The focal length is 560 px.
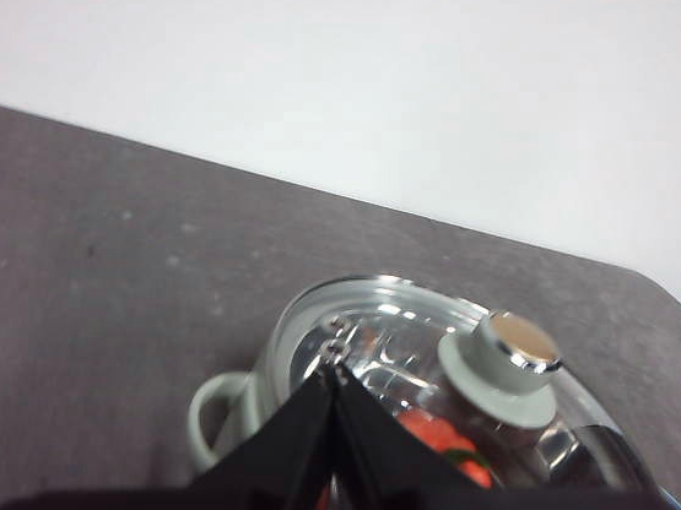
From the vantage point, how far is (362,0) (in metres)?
0.731

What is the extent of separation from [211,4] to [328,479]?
69.5cm

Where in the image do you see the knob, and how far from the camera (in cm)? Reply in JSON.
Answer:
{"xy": [503, 367], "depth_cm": 27.9}

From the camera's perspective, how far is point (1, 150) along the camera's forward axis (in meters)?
0.617

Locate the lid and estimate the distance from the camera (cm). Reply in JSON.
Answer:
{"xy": [421, 343], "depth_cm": 41.3}

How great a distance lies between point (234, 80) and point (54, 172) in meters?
0.262

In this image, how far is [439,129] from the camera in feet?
2.837

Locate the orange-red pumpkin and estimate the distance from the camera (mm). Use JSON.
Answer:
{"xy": [446, 440], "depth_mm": 322}

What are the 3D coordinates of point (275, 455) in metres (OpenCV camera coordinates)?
(-0.010, 0.031, 0.086)

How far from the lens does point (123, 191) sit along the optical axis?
64.3cm

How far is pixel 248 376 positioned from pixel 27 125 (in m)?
0.552

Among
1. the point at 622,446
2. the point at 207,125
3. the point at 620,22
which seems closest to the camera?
the point at 622,446

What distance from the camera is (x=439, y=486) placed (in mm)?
77

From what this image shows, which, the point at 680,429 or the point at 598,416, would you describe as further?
the point at 680,429

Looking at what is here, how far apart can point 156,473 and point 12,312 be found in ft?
0.590

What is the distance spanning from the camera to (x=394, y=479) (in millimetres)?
79

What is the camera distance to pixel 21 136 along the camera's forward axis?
0.655 metres

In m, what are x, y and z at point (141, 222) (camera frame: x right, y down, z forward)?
(-0.216, -0.035, 0.604)

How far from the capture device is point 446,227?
939 millimetres

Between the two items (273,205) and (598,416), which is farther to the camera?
(273,205)
